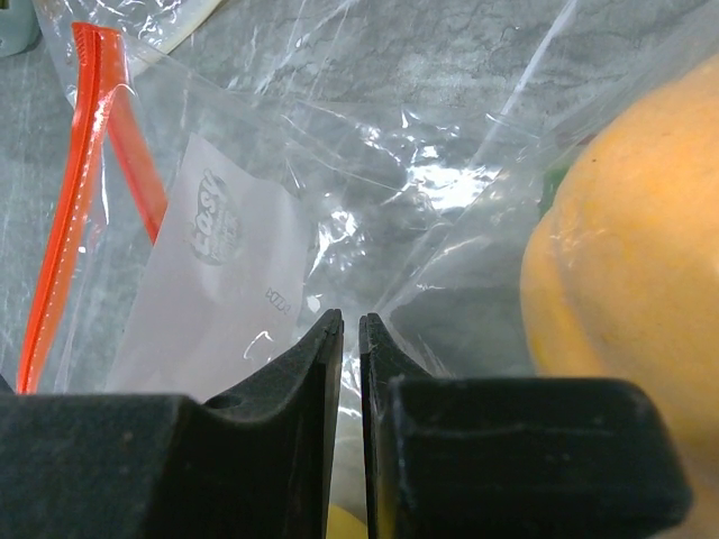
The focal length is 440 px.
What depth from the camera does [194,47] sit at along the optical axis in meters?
0.23

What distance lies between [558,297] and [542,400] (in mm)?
95

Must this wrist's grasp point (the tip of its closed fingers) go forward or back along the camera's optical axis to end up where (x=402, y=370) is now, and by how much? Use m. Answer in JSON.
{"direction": "back", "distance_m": 0.059}

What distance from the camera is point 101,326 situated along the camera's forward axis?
0.32m

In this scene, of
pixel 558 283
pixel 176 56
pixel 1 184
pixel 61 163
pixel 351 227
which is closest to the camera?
pixel 558 283

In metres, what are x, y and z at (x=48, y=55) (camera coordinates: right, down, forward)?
(-0.261, -0.172, 0.357)

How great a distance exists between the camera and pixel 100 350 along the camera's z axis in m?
0.32

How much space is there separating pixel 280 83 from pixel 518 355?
149mm

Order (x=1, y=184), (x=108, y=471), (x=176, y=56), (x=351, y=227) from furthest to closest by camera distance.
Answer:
(x=1, y=184), (x=176, y=56), (x=351, y=227), (x=108, y=471)

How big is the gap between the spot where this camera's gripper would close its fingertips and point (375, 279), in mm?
21

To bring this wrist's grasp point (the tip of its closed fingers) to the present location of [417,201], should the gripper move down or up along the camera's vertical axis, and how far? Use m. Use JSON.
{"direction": "up", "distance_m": 0.039}

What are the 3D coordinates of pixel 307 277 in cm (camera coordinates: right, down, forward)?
(-2.6, 0.5, 18.6)

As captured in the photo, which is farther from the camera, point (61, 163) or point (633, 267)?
point (61, 163)

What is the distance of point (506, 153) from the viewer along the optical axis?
0.13m

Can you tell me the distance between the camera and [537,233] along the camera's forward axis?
12.7 centimetres

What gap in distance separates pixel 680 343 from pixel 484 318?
0.178ft

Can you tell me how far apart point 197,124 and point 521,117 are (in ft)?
0.57

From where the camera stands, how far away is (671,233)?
98 mm

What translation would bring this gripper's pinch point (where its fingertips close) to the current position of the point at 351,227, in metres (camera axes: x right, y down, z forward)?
(-0.003, -0.032, 0.022)

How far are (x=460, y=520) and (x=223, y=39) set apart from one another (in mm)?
241

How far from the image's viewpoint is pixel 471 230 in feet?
0.47

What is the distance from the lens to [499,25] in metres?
0.13

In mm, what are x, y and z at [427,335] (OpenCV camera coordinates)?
(21, 24, 153)

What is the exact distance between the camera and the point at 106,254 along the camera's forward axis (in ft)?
1.00

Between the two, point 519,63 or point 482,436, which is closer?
point 482,436

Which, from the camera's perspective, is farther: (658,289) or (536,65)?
(536,65)

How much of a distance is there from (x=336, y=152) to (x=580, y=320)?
0.11 metres
